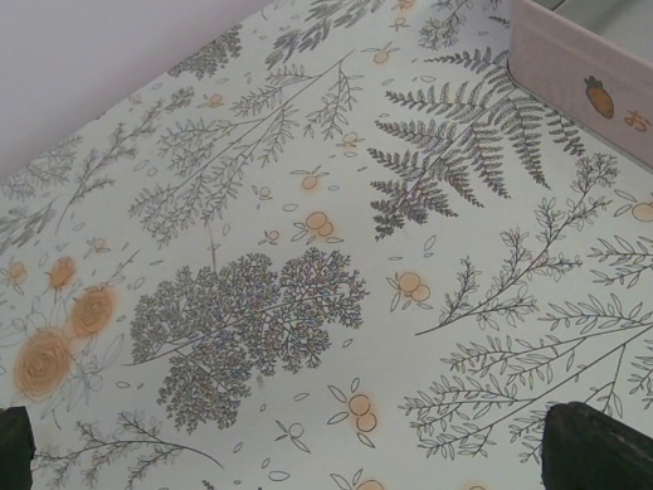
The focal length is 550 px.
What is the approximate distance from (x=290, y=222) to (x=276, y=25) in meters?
0.147

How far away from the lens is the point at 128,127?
1.168 feet

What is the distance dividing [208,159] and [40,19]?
0.133 m

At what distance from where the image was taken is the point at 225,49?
1.181ft

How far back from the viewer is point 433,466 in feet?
0.751

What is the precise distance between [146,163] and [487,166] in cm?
20.4

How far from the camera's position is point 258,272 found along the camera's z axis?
28.6 centimetres

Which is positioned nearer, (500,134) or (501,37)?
(500,134)

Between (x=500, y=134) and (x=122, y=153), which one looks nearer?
(x=500, y=134)

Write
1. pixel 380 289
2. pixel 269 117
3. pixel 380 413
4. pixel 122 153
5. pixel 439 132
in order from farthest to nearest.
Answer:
pixel 122 153 > pixel 269 117 > pixel 439 132 > pixel 380 289 > pixel 380 413

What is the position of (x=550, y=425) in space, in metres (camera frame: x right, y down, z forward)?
(0.038, 0.031, 0.097)

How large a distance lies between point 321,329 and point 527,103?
0.154 meters

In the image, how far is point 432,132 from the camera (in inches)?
11.50

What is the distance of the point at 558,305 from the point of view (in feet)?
0.794

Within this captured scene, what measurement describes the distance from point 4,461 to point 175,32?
33.8cm

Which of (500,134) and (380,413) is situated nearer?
(380,413)

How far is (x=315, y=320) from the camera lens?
267 millimetres

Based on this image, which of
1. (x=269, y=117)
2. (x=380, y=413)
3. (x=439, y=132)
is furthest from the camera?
(x=269, y=117)

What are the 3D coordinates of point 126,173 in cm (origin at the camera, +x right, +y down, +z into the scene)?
(-13.0, -4.6, 34.0)

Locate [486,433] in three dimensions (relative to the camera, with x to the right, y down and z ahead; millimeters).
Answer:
(64, 77, 229)

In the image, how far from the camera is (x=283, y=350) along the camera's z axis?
26.5 centimetres

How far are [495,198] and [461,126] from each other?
4.5 centimetres

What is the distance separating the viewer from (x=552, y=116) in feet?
0.911
